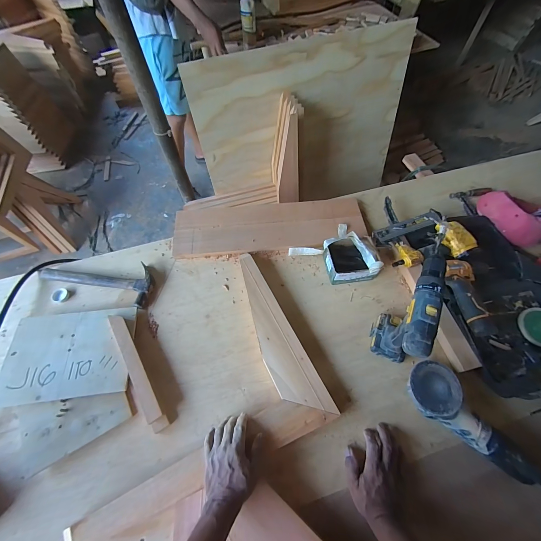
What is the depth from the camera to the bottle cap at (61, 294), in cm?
73.4
